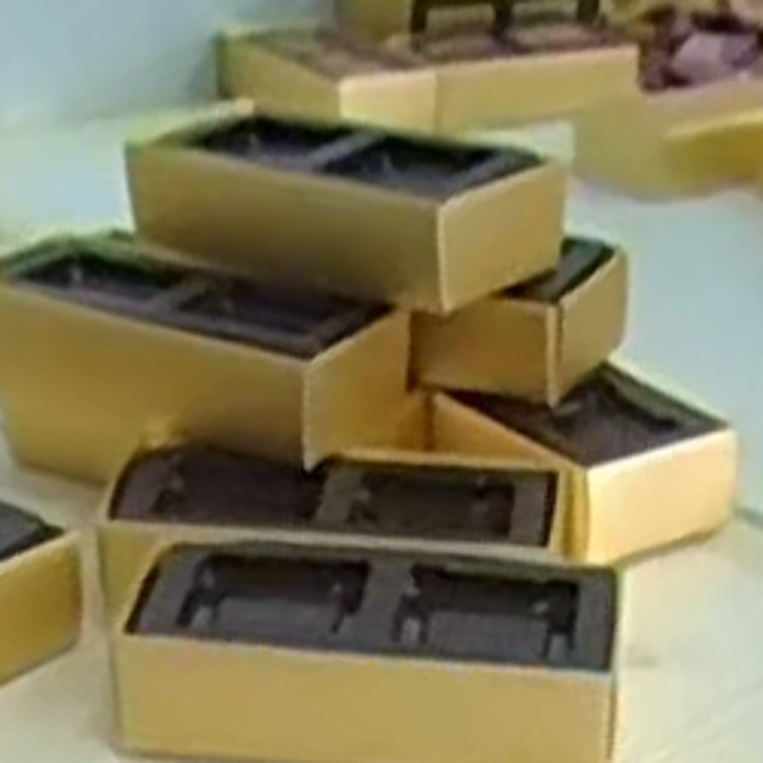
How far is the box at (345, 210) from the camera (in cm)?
59.6
